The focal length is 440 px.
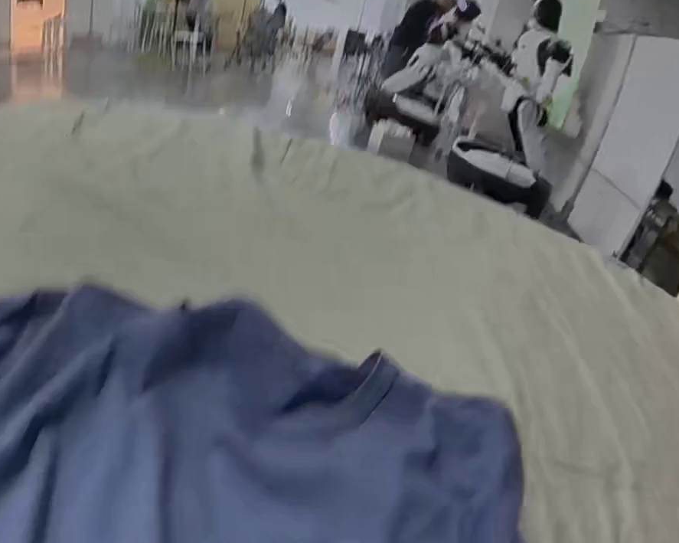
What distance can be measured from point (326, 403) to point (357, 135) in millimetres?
3691

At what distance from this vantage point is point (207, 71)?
4.80m

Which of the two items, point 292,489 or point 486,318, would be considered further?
point 486,318

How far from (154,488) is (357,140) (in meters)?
3.62

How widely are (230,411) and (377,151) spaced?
3262 millimetres

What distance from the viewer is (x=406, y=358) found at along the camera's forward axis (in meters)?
0.37

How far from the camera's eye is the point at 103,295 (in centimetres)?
27.4

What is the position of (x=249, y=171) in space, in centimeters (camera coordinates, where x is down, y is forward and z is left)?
(-15.3, 64.6, 12.8)

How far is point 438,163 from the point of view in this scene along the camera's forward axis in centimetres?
353.4

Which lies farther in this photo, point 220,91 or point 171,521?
point 220,91

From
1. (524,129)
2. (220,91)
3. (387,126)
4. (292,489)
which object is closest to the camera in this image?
(292,489)

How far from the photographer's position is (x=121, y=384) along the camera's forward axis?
23.2 centimetres

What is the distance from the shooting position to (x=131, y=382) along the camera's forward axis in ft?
0.77

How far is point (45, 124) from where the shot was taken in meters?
0.67

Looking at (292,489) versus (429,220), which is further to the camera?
(429,220)

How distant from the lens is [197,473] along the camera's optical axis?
0.21 m

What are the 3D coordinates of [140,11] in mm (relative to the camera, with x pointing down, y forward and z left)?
(-4098, 5491, 2557)

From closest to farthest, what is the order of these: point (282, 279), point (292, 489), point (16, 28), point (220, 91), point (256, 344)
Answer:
point (292, 489) → point (256, 344) → point (282, 279) → point (220, 91) → point (16, 28)

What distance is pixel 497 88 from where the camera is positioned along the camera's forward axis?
2.93 metres

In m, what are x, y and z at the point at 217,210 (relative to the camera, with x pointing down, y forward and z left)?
(-0.073, 0.499, 0.138)

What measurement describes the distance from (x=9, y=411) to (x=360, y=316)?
300 millimetres

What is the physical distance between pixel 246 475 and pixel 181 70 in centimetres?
530.9

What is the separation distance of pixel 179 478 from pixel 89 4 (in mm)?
7223
